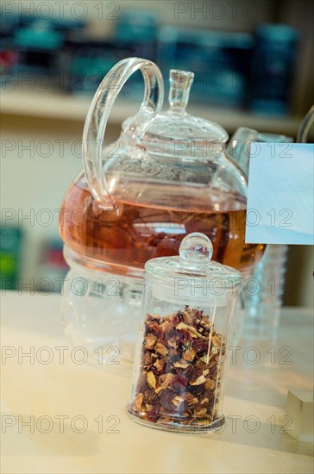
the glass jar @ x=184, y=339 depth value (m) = 0.799
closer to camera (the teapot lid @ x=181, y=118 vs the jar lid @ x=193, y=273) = jar lid
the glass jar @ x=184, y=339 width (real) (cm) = 5.6
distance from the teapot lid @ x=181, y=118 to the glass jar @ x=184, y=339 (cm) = 20.3
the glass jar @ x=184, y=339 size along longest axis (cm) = 12.7
